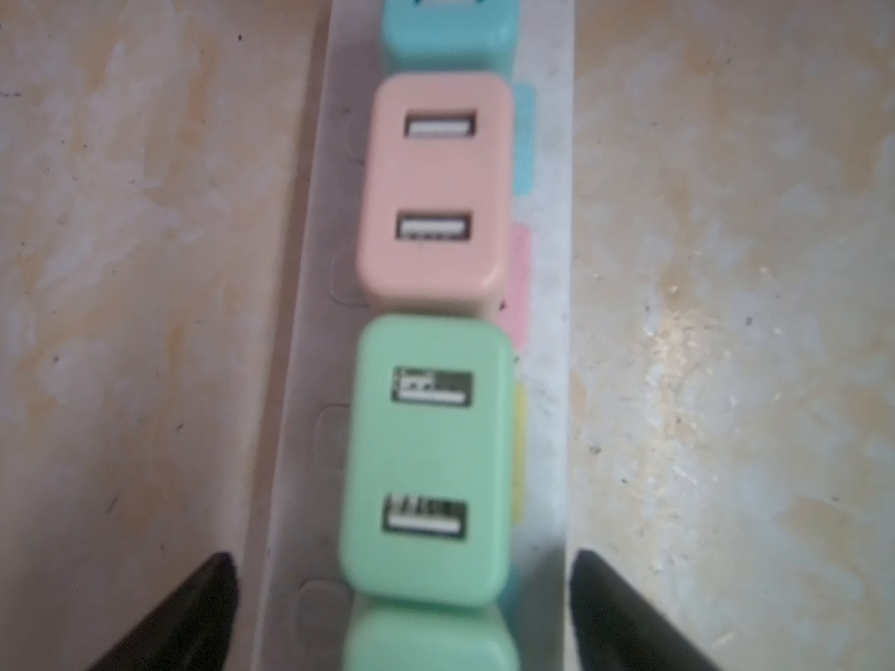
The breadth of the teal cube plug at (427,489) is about 25 mm.
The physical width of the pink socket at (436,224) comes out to 25 mm.
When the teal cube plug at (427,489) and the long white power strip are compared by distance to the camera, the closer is the teal cube plug.
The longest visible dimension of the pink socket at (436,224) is 41 mm.
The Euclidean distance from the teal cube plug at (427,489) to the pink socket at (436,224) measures 40 mm.
